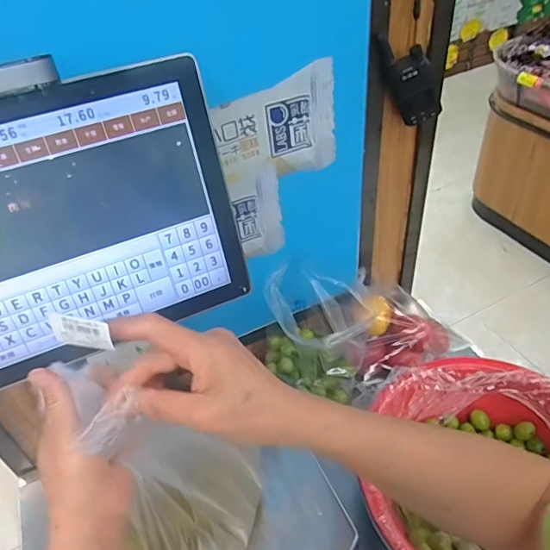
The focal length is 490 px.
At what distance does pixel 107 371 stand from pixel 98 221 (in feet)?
0.60

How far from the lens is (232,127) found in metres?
0.60

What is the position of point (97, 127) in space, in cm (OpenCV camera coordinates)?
(-16.9, -14.1, 46.3)

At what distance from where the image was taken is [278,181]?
687mm

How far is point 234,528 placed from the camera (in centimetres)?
48.6

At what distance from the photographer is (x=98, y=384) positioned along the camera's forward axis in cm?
36.9

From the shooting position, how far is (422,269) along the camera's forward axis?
7.467 ft

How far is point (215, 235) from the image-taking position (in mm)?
550

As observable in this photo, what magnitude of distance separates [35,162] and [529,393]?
70.9cm

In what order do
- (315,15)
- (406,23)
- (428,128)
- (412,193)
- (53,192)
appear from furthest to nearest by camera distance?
1. (412,193)
2. (428,128)
3. (406,23)
4. (315,15)
5. (53,192)

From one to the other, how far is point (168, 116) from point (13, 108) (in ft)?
0.45

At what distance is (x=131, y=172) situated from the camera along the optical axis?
0.49 metres

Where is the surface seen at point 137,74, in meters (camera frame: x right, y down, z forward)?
(-0.130, -0.189, 0.459)

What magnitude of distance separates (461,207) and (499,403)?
1797mm

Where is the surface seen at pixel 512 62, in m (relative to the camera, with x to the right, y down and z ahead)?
(0.916, -0.820, 1.877)

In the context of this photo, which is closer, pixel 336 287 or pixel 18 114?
pixel 18 114

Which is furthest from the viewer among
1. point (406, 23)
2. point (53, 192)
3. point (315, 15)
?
point (406, 23)

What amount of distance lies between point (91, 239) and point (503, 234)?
7.064 ft

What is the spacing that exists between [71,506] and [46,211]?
276 millimetres

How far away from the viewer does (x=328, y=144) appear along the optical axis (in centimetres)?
68.6

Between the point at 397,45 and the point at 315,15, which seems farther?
the point at 397,45

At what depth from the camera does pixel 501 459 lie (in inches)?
14.89

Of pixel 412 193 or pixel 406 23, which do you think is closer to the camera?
pixel 406 23
